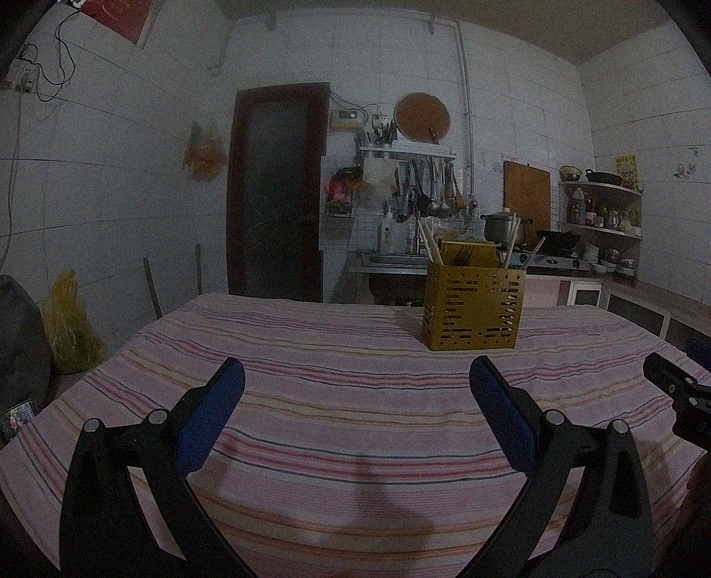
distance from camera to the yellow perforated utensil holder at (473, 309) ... 1.3 feet
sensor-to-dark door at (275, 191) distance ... 5.4 feet
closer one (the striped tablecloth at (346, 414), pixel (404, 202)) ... the striped tablecloth at (346, 414)
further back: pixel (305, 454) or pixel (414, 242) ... pixel (414, 242)
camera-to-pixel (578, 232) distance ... 5.3 feet
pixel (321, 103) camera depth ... 4.9 feet
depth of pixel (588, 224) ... 4.7 feet
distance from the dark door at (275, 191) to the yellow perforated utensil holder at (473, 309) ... 5.1 feet
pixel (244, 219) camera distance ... 5.5 feet
